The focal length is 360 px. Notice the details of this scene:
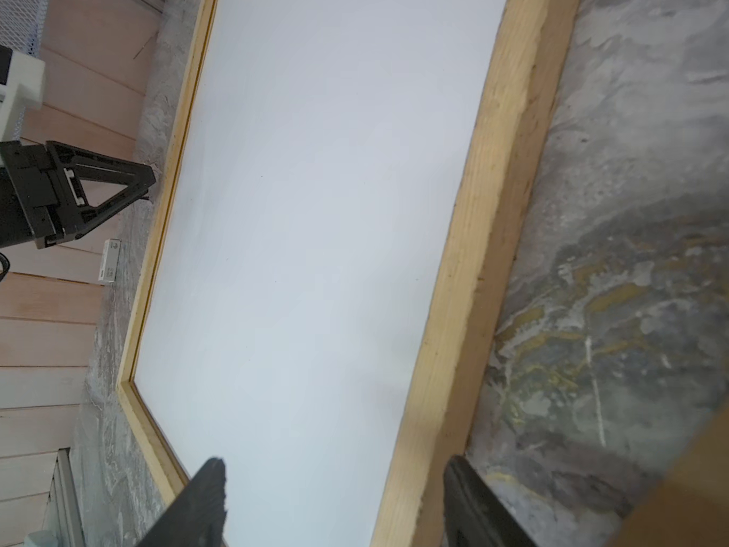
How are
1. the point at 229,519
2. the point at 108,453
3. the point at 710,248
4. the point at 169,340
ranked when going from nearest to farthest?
the point at 710,248 < the point at 229,519 < the point at 169,340 < the point at 108,453

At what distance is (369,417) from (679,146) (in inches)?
4.85

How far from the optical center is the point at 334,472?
150 millimetres

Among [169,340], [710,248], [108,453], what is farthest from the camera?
[108,453]

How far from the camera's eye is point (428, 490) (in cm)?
11.2

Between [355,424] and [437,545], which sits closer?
[437,545]

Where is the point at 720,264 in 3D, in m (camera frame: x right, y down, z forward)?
(0.083, -0.002, 0.092)

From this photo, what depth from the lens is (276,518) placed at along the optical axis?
16.9 cm

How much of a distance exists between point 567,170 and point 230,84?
0.258 m

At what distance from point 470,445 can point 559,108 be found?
0.353ft

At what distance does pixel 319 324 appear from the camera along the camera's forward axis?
167mm

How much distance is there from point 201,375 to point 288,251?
0.117 m

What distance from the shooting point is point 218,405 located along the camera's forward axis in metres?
0.217

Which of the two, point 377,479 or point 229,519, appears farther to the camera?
point 229,519

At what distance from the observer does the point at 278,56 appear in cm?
22.6

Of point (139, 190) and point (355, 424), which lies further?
point (139, 190)

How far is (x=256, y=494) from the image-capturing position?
18.2 cm

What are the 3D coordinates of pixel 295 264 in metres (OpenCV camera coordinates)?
(-0.037, -0.004, 0.184)

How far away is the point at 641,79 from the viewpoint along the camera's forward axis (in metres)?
0.108

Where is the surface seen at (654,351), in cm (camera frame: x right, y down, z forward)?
(7.2, 1.8, 9.7)

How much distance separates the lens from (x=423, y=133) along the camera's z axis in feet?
0.469

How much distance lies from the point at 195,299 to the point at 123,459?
0.699ft

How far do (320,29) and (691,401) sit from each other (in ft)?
0.702
